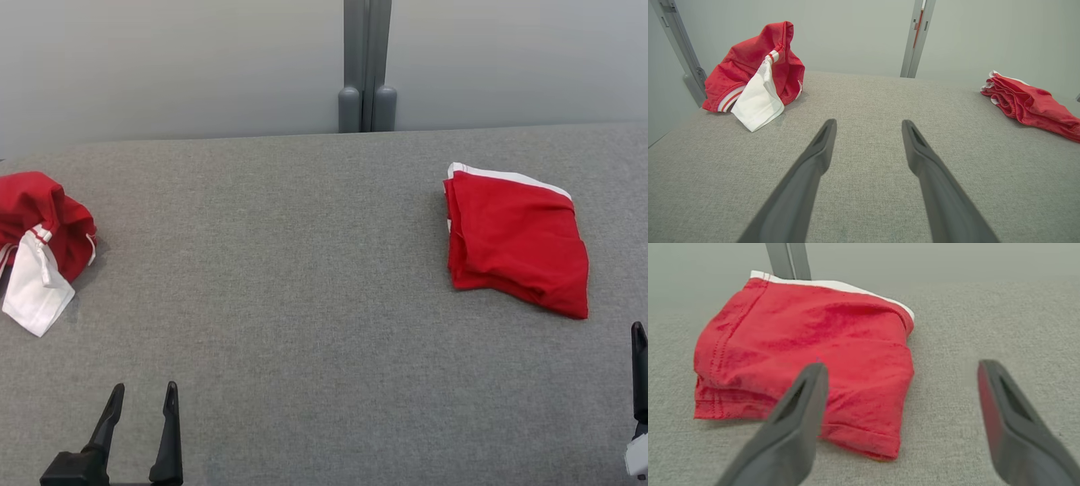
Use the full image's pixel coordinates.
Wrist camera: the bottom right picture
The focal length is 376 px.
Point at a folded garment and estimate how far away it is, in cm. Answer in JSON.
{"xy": [805, 328], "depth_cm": 29.8}
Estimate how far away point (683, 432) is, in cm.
26.5
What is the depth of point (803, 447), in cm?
8.4
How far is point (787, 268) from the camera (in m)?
0.76
